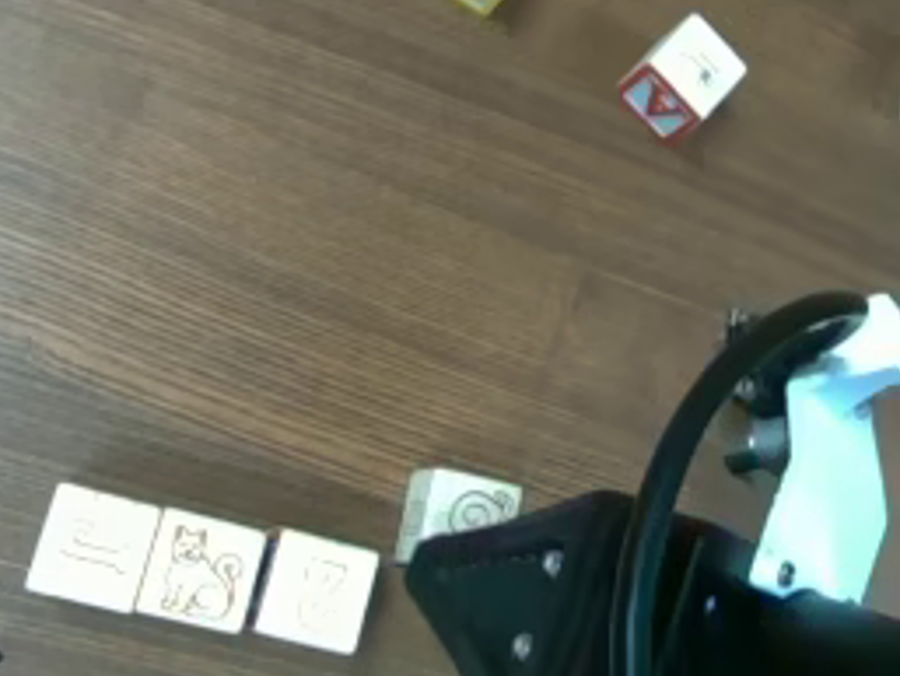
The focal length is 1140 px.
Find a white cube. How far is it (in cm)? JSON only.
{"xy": [313, 611], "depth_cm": 32.9}
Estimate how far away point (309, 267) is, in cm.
37.8
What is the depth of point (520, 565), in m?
0.281
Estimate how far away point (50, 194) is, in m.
0.355
